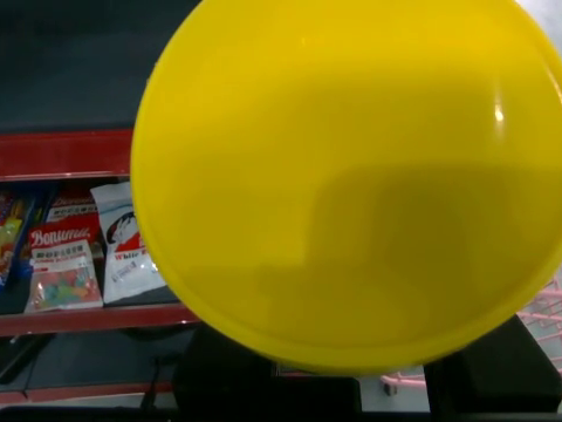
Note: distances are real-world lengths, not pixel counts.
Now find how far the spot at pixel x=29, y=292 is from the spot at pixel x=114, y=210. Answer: 20.0 centimeters
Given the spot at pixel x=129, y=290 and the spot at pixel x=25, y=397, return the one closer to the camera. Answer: the spot at pixel x=129, y=290
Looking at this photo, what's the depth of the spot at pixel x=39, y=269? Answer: 71.0 centimeters
